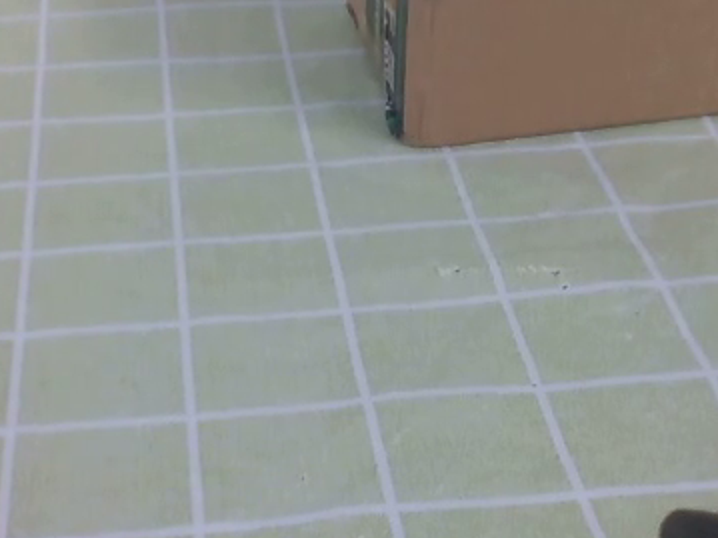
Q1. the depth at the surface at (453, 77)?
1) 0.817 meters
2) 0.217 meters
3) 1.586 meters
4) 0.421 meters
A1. 4

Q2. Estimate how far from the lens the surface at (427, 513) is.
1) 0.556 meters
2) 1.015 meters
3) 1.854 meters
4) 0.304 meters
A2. 4

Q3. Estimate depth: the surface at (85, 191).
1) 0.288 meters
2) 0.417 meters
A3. 2

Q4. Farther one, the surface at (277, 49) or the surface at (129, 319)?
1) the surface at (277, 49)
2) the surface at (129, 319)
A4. 1

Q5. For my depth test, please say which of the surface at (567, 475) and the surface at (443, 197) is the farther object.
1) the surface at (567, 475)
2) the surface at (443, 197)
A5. 2

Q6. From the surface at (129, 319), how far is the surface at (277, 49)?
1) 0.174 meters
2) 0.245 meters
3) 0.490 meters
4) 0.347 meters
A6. 1

